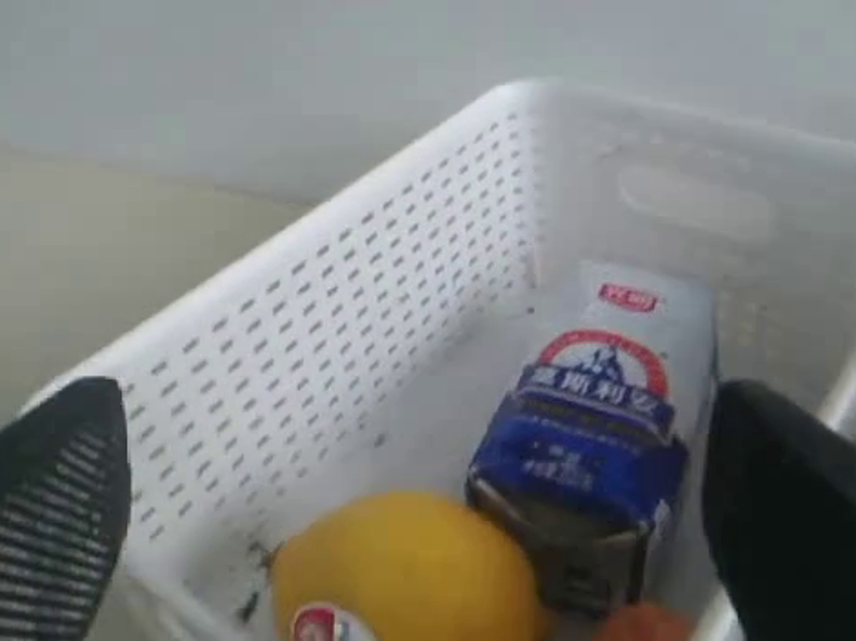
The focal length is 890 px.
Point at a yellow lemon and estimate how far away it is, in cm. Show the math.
Location: (409, 578)
Edge pixels: (271, 579), (533, 579)
Size in pixels = 533 - 271 = 262 px
Real size ≈ 6.2 cm
Distance = focal length * real size / size in pixels = 890 * 6.2 / 262 = 21.1 cm
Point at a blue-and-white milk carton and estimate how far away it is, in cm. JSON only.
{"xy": [591, 431], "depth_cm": 22.8}
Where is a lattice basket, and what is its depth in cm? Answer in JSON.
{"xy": [366, 322], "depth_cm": 28.4}
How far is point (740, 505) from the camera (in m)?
0.109
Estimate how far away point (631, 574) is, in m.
0.218
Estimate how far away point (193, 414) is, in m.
0.236
